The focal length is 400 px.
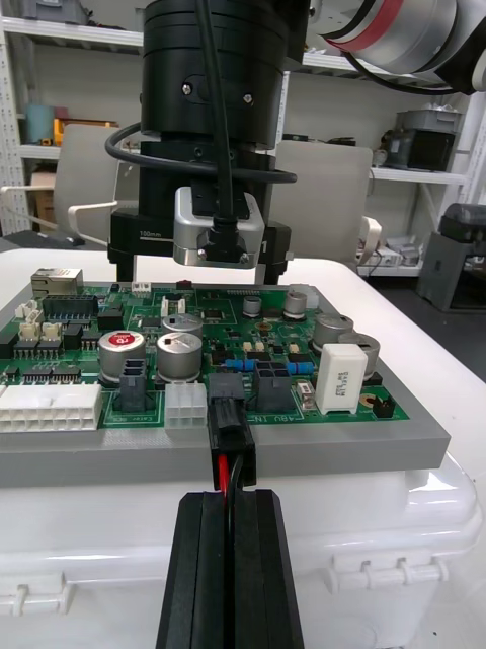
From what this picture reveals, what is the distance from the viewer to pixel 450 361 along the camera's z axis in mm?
519

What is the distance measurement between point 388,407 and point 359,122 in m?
3.088

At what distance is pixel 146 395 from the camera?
0.470 ft

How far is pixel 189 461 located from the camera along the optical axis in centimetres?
12.7

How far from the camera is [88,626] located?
0.545ft

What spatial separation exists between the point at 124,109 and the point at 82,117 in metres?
0.258

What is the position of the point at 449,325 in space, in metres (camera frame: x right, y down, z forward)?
(1.252, 0.012, 2.362)

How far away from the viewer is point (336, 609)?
0.180m

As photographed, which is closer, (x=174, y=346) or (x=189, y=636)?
(x=189, y=636)

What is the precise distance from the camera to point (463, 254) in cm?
242.6

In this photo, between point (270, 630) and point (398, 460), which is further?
point (398, 460)

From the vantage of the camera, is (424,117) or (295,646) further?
(424,117)

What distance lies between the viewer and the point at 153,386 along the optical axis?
157mm

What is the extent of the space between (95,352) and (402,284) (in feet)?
10.098

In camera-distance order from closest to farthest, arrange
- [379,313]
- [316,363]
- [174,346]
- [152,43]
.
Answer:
1. [174,346]
2. [316,363]
3. [152,43]
4. [379,313]

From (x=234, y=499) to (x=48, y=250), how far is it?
0.844 m

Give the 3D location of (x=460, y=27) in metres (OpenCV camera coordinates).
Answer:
(0.177, -0.237, 0.316)

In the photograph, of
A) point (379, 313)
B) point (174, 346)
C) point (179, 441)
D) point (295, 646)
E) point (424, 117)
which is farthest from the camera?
point (424, 117)

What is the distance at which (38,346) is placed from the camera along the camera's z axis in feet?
0.572

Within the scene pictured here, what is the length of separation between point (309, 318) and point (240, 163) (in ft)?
0.327

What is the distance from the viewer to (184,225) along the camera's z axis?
0.191 metres

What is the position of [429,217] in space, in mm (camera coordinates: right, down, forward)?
(1398, -776, 2903)

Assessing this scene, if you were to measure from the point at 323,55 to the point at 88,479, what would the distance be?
2.691m
